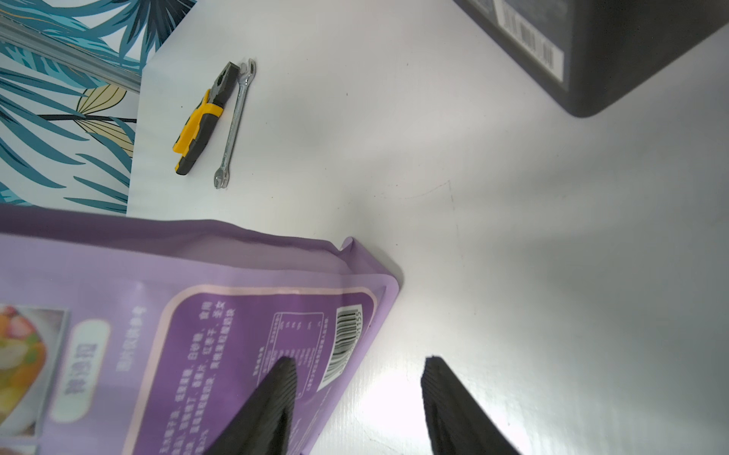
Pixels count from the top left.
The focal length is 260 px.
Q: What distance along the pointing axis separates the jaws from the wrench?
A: 266 millimeters
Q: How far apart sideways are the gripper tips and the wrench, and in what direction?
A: left by 154 millimeters
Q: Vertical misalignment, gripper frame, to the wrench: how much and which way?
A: up by 48 millimeters
